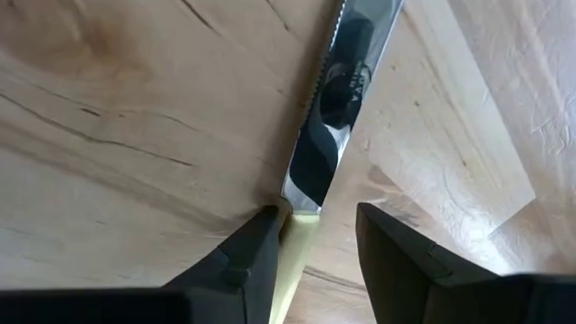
At what distance from the camera does the spot at pixel 412,302 appear?
[A] 2.6 cm
[B] 6.5 cm
[C] 4.1 cm
=> B
Could you work out the distance between the spot at pixel 472,179 and the spot at pixel 215,89?
[A] 5.1 cm
[B] 9.5 cm
[C] 17.6 cm
[D] 2.7 cm
=> B
Okay, the spot at pixel 300,33 versus the spot at pixel 493,110: which one's closer to the camera?
[A] the spot at pixel 493,110
[B] the spot at pixel 300,33
=> B
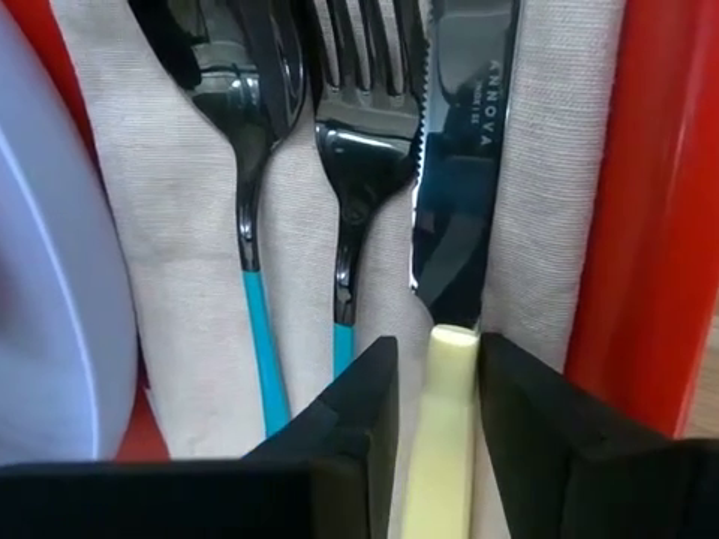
At what distance from the camera does the spot at pixel 544,455 appear?
[A] 3.2 cm
[B] 6.5 cm
=> B
Could you work out the distance between the spot at pixel 21,114 and the spot at pixel 566,458?
[A] 4.2 cm
[B] 13.2 cm
[C] 7.4 cm
=> B
Okay, the spot at pixel 607,394 versus the spot at pixel 253,436: which one's closer to the camera?
[A] the spot at pixel 607,394
[B] the spot at pixel 253,436
=> A
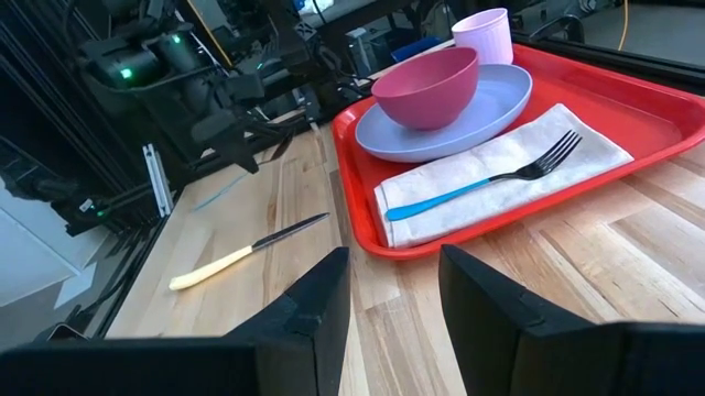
At what distance from the camera does the spot at pixel 552,138 appear?
[A] 63.9 cm
[B] 13.3 cm
[C] 37.9 cm
[D] 22.4 cm
=> C
Could you work out the distance between the spot at pixel 525,62 and the spot at pixel 479,103?
[A] 15.3 cm
[B] 51.4 cm
[C] 28.1 cm
=> A
Okay, the spot at pixel 144,149 versus the spot at pixel 479,103: which one's closer to the camera?
[A] the spot at pixel 144,149
[B] the spot at pixel 479,103
=> B
